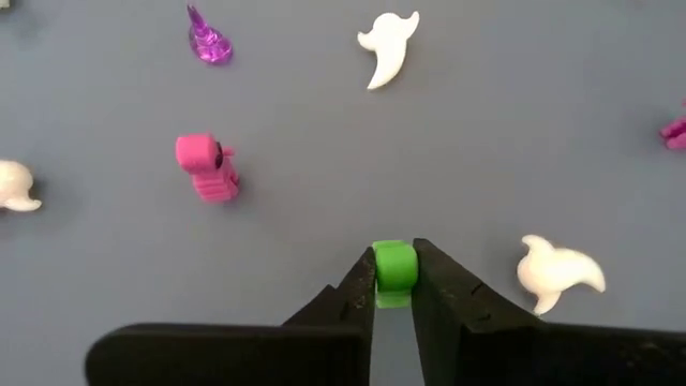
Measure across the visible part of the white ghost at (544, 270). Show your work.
Actual span: about 2.5 cm
Endpoints: (518, 280), (587, 255)
Span in pixels = sqrt((587 - 518)^2 + (280 - 255)^2) = 73 px
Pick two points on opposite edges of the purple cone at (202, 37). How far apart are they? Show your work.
Actual span: about 1.3 cm
Endpoints: (192, 48), (213, 27)
Span in pixels = sqrt((213 - 192)^2 + (48 - 27)^2) = 30 px
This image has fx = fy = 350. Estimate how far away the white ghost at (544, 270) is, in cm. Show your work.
Depth = focal length * actual span / span in pixels = 350 * 2.5 / 73 = 12.0 cm
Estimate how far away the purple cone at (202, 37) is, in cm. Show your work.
Depth = focal length * actual span / span in pixels = 350 * 1.3 / 30 = 15.2 cm
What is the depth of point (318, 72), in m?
0.149
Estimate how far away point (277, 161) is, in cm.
13.5
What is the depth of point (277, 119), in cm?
14.1
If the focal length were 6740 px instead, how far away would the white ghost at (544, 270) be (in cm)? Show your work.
Depth = focal length * actual span / span in pixels = 6740 * 2.5 / 73 = 230.8 cm
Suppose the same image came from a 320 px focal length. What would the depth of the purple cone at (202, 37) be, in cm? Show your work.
Depth = focal length * actual span / span in pixels = 320 * 1.3 / 30 = 13.9 cm
